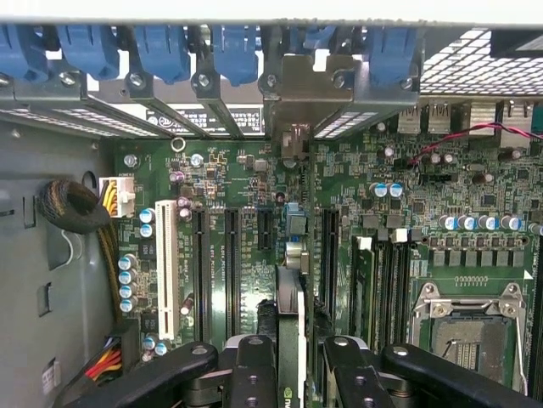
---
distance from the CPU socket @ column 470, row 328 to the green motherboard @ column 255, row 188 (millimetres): 170
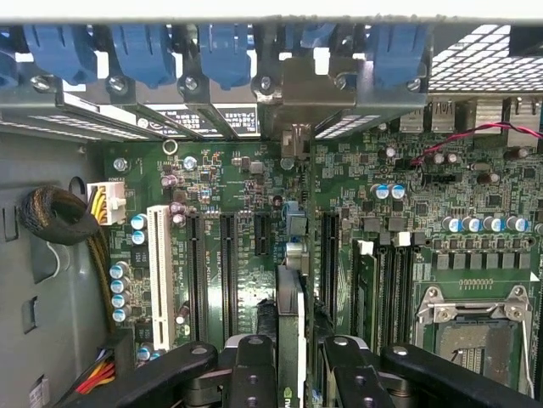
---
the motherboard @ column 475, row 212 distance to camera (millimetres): 206
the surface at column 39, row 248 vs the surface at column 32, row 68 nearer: surface at column 32, row 68
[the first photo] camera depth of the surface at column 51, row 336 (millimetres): 161
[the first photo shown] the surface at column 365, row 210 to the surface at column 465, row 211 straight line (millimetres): 65
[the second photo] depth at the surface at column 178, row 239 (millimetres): 204
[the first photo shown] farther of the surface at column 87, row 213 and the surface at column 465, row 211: surface at column 465, row 211
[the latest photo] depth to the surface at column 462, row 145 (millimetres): 202
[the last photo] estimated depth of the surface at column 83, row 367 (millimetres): 187
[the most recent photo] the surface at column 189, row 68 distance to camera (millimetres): 88
